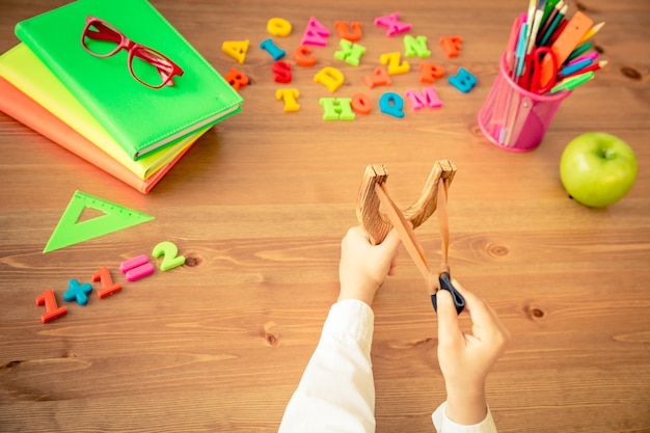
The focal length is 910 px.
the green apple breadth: 7.9 centimetres
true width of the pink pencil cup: 7.5 centimetres
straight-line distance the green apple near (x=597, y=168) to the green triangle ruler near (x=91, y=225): 52.4 centimetres
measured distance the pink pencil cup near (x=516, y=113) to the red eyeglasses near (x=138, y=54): 40.9 centimetres
